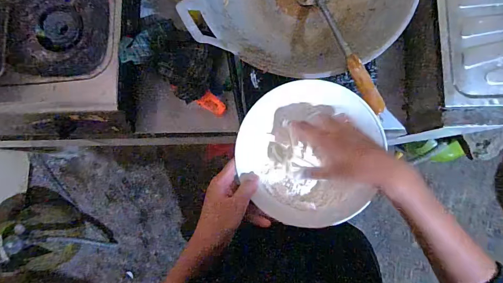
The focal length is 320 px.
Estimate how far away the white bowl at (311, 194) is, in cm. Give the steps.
Edges: (234, 149), (387, 149)
Real size ≈ 20.7 cm
Size in pixels = 387 − 234 = 153 px
Distance from the camera = focal length × real size / size in pixels = 320 × 20.7 / 153 = 43.3 cm
